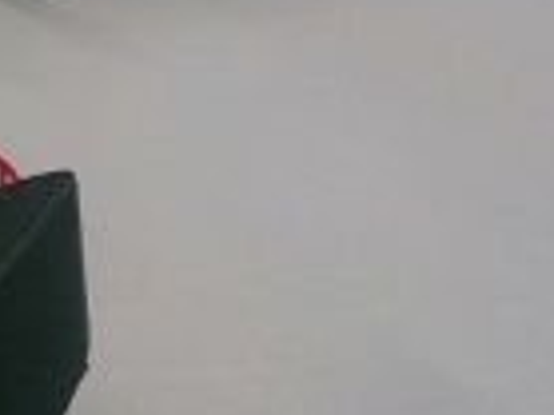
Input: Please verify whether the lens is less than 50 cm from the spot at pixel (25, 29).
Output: Yes
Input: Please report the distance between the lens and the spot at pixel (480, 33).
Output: 31.8 cm from the camera.
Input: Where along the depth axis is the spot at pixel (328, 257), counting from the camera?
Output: It's roughly 20.7 cm from the lens.
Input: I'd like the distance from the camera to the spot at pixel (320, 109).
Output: About 26.0 cm.
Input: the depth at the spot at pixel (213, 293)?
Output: The depth is 19.2 cm.
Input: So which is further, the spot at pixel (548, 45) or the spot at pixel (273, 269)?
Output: It would be the spot at pixel (548, 45).
